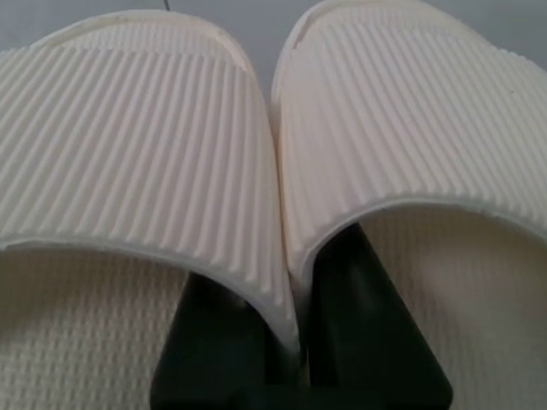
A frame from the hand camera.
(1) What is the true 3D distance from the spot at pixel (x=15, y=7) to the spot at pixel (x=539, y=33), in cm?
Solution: 91.6
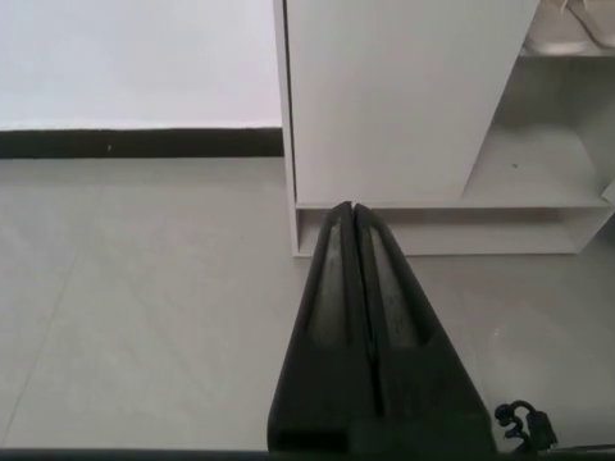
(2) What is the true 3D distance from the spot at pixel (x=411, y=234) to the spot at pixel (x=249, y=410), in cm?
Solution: 40.2
